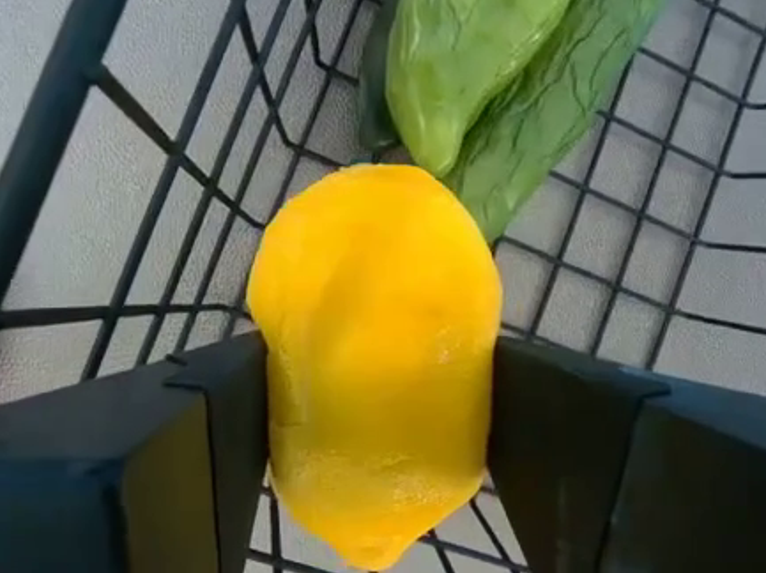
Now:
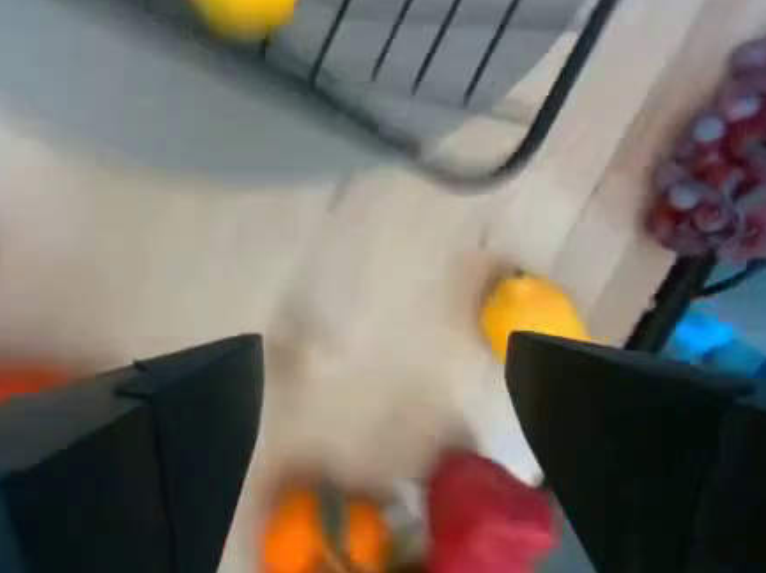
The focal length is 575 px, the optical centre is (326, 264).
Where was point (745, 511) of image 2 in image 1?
on the gripper
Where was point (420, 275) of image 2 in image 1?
out of view
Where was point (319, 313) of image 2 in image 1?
out of view
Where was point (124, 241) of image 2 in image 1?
out of view
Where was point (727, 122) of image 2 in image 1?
out of view
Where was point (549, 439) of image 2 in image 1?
on the gripper
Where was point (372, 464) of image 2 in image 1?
out of view
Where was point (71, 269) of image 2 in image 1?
out of view
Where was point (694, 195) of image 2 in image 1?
out of view
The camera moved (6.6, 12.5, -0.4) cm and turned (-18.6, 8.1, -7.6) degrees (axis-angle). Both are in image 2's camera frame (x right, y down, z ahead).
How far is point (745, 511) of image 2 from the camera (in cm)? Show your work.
Match in image 1: it moves with the camera, so can't triangulate
Depth: about 5.9 cm
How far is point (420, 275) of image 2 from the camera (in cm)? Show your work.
Match in image 1: out of view, so can't triangulate
Depth: about 31.4 cm
